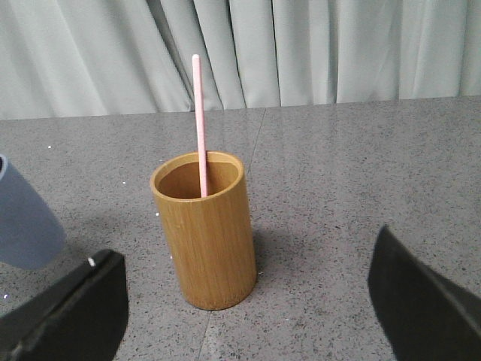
If y coordinates were measured upward from the bottom edge of the photo, which of the pink chopstick at x=196, y=59 or the cup at x=207, y=231 would have the larger y? the pink chopstick
If a gradient fades the image to black at its bottom edge, which of the pink chopstick at x=196, y=59 or the cup at x=207, y=231 would be dimmed more? the cup
